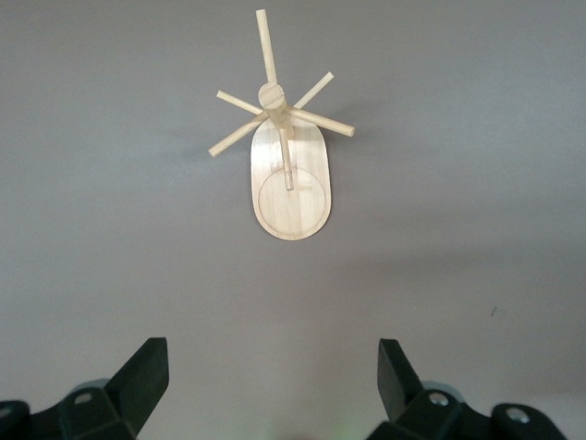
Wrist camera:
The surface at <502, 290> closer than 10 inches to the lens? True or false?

false

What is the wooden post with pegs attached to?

The post stands on a light wooden oval base.

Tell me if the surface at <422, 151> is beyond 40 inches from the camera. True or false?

false

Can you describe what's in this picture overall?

A light wooden stand with a central post and several pegs sticking out sits on a plain grey surface. Its base is an oval board with a round outline at one end. Two black gripper fingers reach in from the bottom left and bottom right corners.

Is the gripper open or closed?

The gripper is open, with its two fingers spread wide apart.

